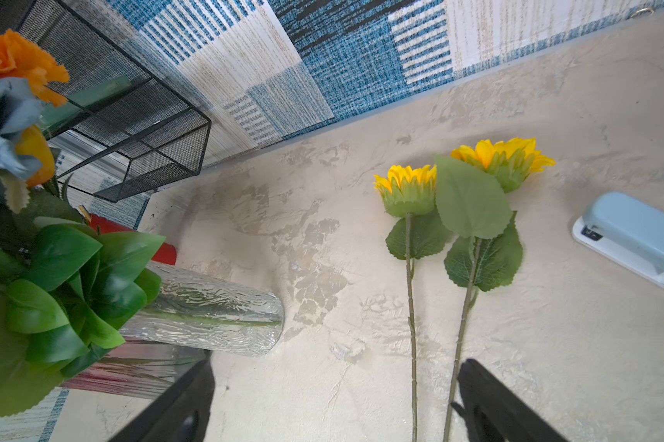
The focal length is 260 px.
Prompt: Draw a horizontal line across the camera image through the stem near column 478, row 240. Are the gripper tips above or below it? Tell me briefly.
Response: In the camera image, the gripper tips are below the stem near column 478, row 240.

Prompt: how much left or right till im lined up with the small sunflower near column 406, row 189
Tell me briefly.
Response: Roughly 7.5 centimetres to the right.

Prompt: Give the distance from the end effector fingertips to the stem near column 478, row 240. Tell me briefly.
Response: Approximately 23.1 centimetres.

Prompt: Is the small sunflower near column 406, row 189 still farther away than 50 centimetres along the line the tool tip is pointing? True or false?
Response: false

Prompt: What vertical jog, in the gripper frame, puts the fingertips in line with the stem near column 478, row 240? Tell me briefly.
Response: Move the gripper 4.2 centimetres down.

